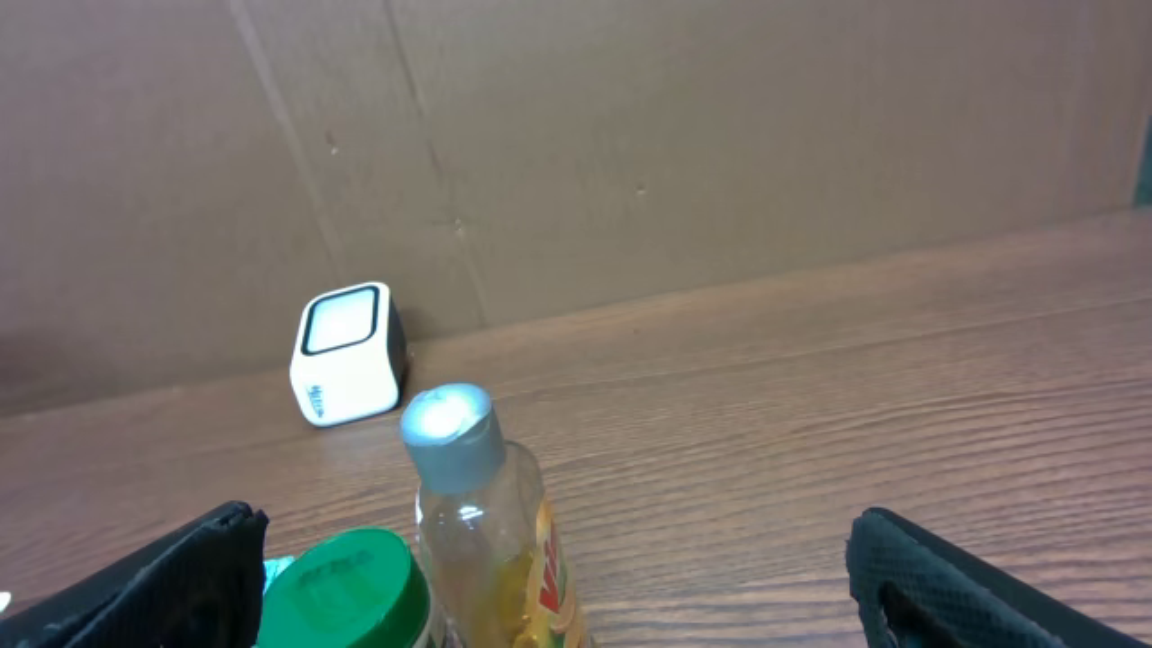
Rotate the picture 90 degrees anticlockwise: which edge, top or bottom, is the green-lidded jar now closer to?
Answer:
Bottom
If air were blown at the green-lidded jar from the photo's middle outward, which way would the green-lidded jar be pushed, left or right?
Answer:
Left
